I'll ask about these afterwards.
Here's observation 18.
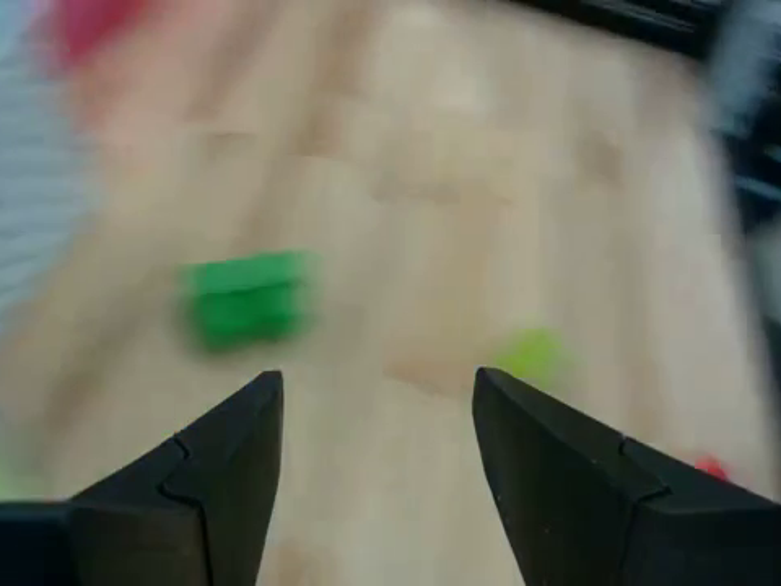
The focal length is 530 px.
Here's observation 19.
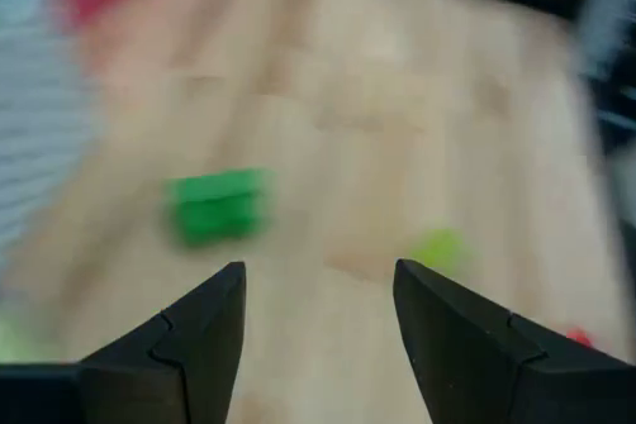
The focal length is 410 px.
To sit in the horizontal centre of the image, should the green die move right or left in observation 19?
Right
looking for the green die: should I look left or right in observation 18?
Left
